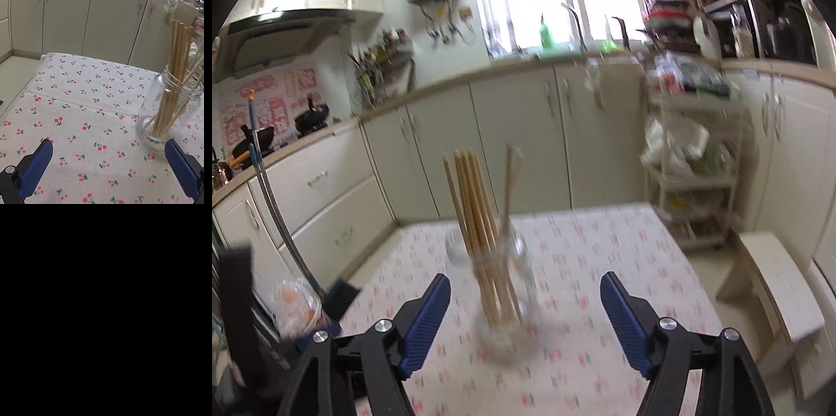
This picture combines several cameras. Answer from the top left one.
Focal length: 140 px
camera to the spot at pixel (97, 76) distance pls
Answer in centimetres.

About 33.8 centimetres from the camera.

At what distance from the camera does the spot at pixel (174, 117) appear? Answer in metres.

About 0.196 metres from the camera.

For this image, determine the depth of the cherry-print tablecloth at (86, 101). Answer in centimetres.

Roughly 26.8 centimetres.

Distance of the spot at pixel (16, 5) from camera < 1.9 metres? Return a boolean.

True

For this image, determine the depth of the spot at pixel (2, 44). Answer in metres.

Around 0.945 metres.

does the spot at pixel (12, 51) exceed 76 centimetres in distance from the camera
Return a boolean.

True

